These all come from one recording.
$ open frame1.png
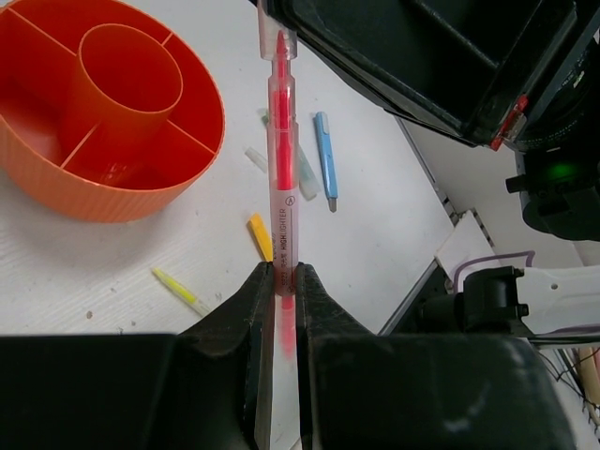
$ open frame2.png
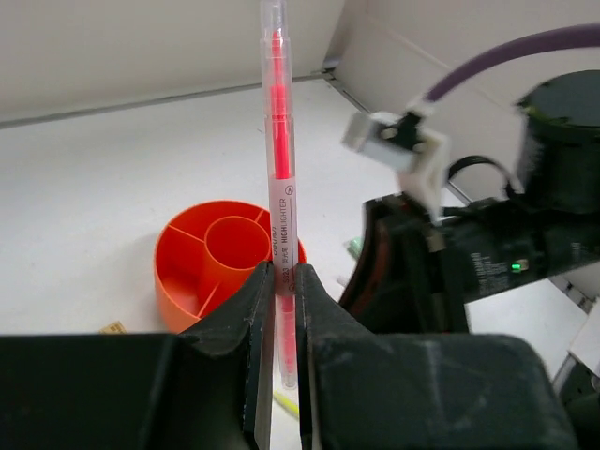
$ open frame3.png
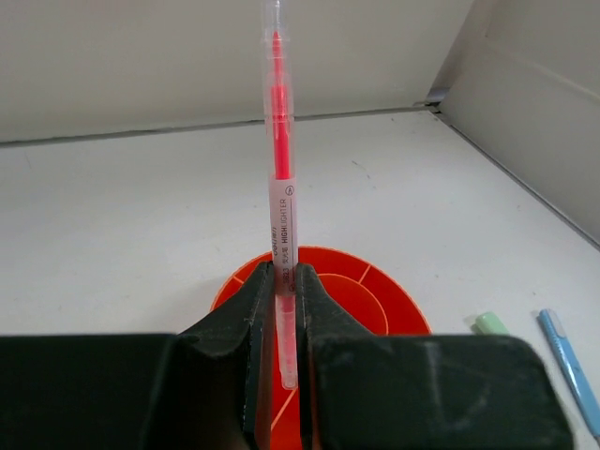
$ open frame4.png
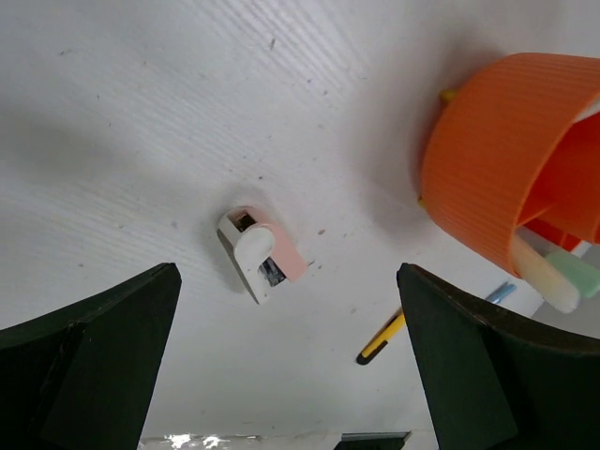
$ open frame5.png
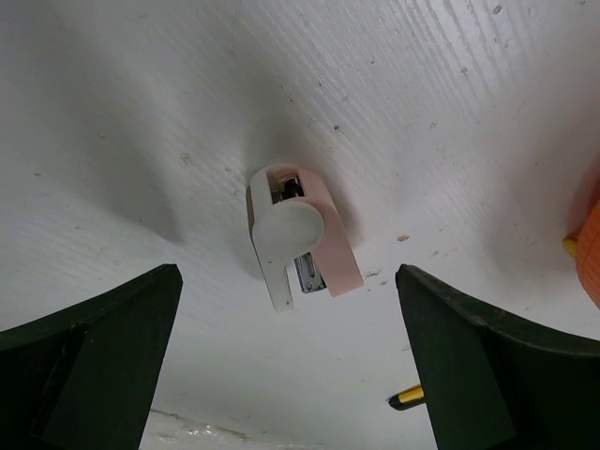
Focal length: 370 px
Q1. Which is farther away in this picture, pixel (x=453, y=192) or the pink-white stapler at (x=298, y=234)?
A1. pixel (x=453, y=192)

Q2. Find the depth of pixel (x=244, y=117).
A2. 4.9 in

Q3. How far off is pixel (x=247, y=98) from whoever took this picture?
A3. 4.8 in

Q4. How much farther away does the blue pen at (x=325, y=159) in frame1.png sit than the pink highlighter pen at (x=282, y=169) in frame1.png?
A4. 14.5 in

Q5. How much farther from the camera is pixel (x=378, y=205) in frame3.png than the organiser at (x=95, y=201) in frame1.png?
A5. 9.7 in

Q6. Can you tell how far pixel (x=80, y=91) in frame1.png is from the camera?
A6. 8.6 in

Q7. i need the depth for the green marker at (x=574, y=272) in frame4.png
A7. 10.1 in

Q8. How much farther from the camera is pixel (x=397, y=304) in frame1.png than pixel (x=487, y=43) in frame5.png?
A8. 15.4 in

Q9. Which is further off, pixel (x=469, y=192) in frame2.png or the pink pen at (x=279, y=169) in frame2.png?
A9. pixel (x=469, y=192) in frame2.png

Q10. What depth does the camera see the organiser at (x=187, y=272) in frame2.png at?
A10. 16.5 in

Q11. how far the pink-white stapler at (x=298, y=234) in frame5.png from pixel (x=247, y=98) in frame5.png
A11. 1.9 in

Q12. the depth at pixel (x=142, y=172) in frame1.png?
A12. 12.5 in

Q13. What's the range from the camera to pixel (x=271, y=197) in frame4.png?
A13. 9.1 in

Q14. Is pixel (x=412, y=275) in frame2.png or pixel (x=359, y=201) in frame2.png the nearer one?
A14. pixel (x=412, y=275) in frame2.png

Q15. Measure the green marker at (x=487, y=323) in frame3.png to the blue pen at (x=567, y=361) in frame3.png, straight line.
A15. 3.4 in

